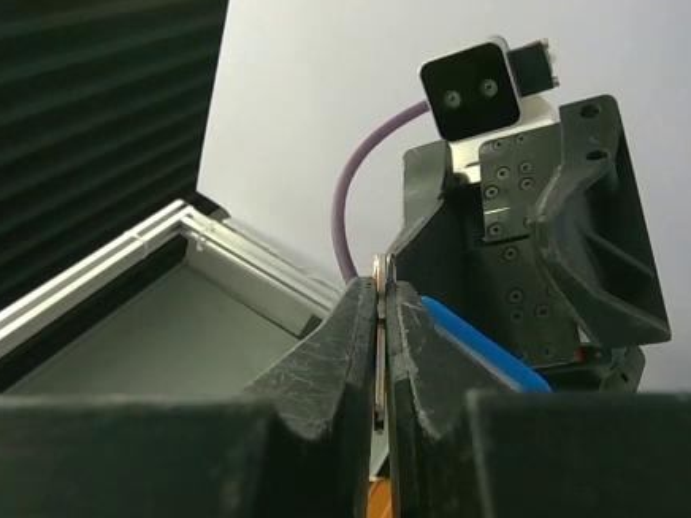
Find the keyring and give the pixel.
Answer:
[384, 293]

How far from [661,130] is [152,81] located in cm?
314.7

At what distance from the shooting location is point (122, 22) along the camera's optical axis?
2.924 m

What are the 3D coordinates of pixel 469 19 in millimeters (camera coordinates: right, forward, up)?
(126, 608, 242)

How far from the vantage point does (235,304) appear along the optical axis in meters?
3.601

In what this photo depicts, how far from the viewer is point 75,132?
3021mm

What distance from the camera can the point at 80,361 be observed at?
3105 mm

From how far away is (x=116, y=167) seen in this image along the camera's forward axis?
11.041 feet

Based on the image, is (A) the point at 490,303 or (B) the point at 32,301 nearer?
(A) the point at 490,303

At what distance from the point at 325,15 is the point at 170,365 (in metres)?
2.759

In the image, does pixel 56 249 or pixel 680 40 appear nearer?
pixel 680 40

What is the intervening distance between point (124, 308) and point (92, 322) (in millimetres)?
176

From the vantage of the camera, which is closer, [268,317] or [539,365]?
[539,365]

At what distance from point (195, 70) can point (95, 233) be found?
41.17 inches

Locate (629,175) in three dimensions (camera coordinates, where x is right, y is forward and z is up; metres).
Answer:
(0.106, 0.224, 0.031)

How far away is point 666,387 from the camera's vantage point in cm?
72.2

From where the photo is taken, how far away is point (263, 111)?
793 millimetres

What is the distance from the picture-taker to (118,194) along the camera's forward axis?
3.454 meters
